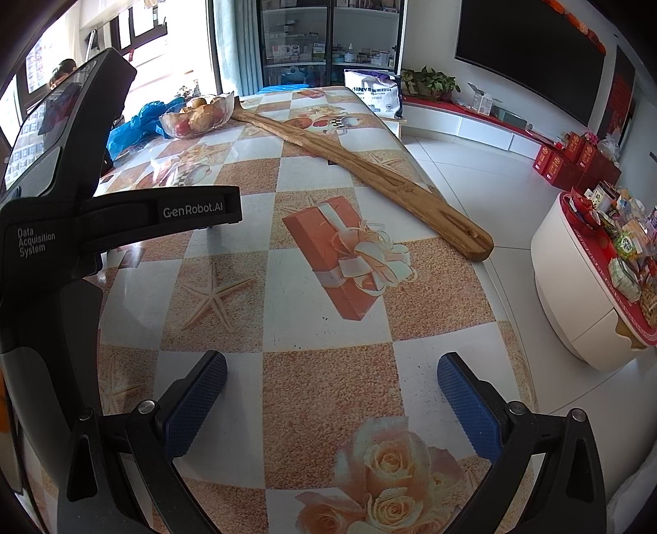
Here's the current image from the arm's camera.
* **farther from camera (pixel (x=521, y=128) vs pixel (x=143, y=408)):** pixel (x=521, y=128)
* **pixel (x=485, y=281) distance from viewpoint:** 14 cm
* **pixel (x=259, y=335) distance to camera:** 12 cm
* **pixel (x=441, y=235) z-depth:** 15 cm
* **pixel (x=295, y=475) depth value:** 8 cm
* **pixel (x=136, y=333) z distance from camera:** 12 cm
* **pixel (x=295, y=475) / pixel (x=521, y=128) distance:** 258 cm
